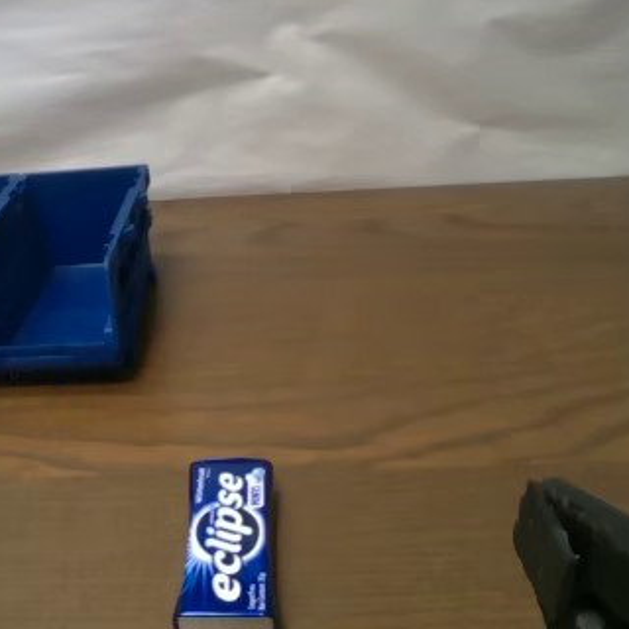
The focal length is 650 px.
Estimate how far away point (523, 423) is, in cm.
33.9
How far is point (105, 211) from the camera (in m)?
0.494
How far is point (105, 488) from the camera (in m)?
0.321
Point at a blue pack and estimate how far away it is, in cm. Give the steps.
Position in the image: (230, 582)
Edges: (187, 543), (274, 543)
Size in pixels = 274 - 187 = 87 px
Actual size ≈ 3.4 cm
Depth = focal length · actual size / size in pixels = 650 · 3.4 / 87 = 25.4 cm
